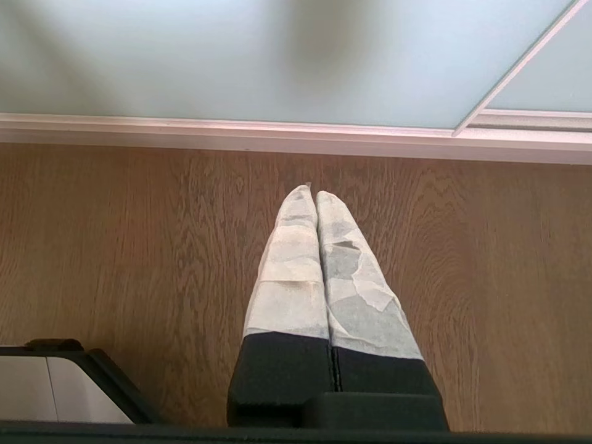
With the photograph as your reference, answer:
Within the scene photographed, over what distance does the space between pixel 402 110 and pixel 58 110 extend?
1.877ft

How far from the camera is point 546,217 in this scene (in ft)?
2.510

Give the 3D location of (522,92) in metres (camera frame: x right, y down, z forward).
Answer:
(0.339, -0.194, 0.614)

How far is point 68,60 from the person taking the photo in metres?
0.519

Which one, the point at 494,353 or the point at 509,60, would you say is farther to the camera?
the point at 494,353

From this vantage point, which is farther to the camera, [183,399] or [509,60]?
[183,399]

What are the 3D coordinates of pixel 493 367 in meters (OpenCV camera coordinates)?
(0.336, 0.249, 0.697)

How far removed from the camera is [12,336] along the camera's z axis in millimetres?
658

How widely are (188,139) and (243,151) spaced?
10.5cm

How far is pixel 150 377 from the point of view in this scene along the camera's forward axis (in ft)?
2.150

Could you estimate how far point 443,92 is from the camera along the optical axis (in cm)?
58.6

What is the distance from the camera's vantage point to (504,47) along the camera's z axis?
1.611 feet

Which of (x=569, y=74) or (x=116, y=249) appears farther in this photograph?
(x=116, y=249)

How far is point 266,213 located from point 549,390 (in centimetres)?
57.4

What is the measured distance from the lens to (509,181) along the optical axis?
0.776 m

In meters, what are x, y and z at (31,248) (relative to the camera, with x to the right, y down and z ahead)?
(-0.480, 0.047, 0.694)

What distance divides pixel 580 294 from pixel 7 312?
101.9 cm

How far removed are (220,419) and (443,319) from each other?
0.418m

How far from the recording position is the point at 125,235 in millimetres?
711

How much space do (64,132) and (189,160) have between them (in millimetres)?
231

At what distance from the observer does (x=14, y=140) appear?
0.735 metres
